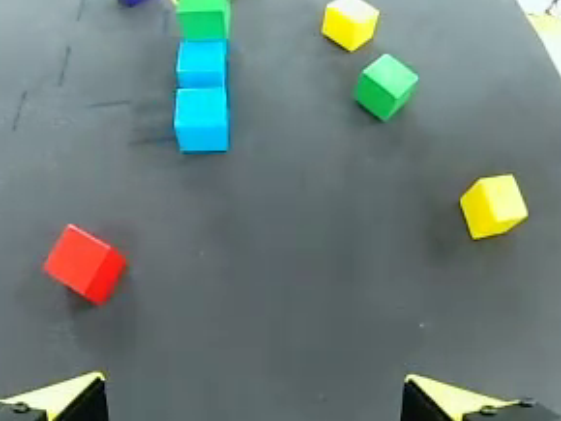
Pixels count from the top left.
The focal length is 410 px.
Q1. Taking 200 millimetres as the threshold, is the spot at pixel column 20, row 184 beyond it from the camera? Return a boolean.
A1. true

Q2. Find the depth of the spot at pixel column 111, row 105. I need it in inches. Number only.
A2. 10.6

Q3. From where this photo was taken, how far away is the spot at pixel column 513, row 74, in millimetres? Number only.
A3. 319

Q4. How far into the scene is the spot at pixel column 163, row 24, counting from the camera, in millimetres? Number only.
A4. 305

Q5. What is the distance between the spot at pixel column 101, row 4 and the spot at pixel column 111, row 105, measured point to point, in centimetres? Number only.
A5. 13.0

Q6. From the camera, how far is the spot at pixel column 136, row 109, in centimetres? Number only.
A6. 26.8

